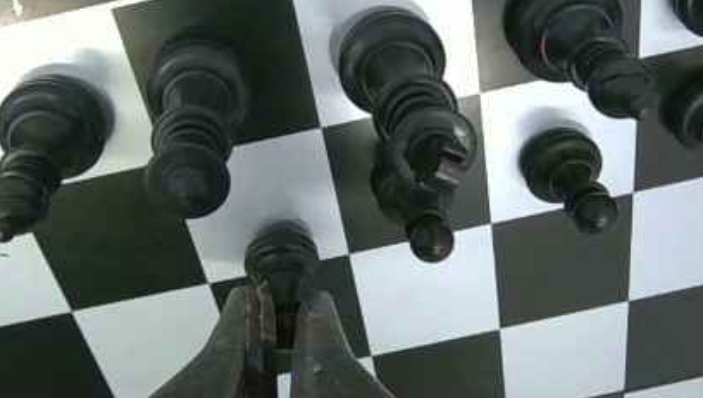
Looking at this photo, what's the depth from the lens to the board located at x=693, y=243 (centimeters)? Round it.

I'd estimate 18 centimeters.

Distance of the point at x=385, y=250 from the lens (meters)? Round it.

0.17 meters.

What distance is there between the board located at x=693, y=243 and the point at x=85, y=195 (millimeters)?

My estimate is 135 millimeters.

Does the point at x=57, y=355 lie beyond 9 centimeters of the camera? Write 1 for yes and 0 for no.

1

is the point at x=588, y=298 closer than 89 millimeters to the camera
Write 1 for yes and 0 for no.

0

